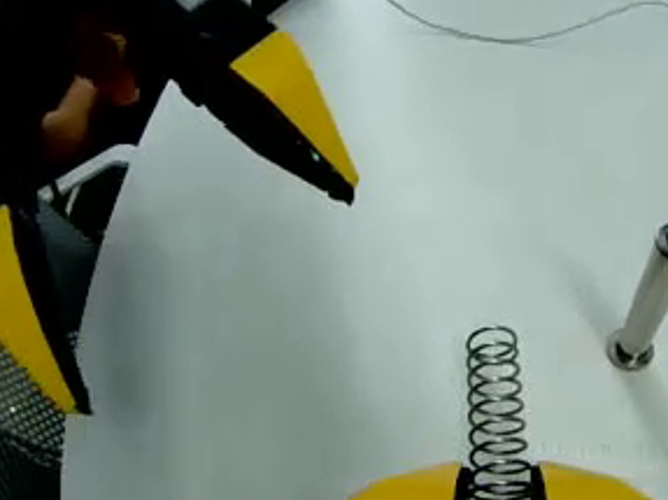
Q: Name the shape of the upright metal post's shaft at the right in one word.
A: Cylindrical
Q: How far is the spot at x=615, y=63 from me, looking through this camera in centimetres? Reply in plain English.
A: Depth: 28.7 cm.
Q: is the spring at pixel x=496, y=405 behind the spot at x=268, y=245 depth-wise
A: nope
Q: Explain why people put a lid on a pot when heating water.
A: A lid traps heat and steam, so the water boils faster.
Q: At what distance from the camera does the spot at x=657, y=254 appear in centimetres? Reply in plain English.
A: Maybe 10.7 cm.
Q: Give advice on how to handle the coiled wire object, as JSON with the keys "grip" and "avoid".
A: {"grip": "hold it gently but firmly around the coils", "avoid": "squeezing or stretching it out of shape"}
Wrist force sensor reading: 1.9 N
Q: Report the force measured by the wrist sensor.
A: 1.9 N
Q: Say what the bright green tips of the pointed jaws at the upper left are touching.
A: Nothing; the jaws are yellow and black.
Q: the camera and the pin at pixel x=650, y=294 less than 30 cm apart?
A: yep
